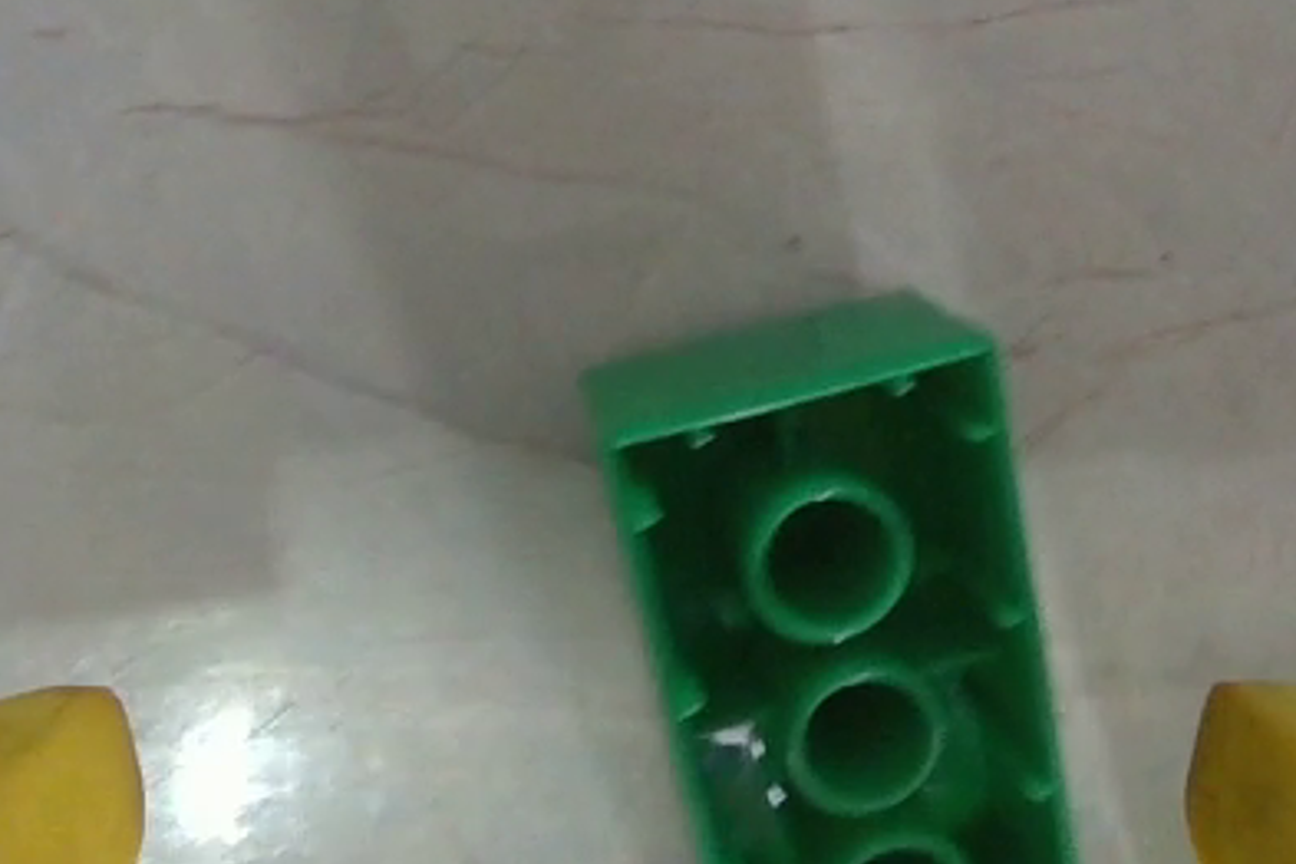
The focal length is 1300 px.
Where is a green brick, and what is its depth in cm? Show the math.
Location: (806, 469)
Edge pixels: (673, 736), (1039, 649)
Size in the image = sqrt((1039 - 673)**2 + (736 - 649)**2) = 376 px
Real size ~ 3.0 cm
Distance = focal length * real size / size in the image = 1300 * 3.0 / 376 = 10.4 cm
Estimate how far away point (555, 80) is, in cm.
11.4
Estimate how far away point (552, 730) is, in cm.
12.5
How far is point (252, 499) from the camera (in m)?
0.117
